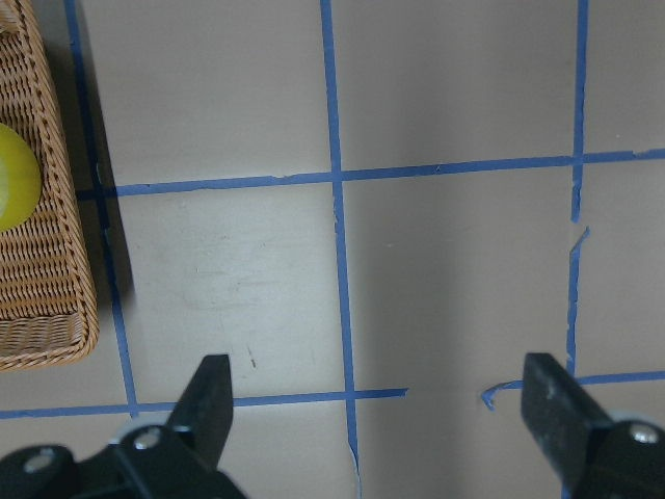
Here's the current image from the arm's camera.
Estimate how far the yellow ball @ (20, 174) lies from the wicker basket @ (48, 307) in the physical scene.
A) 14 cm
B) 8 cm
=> A
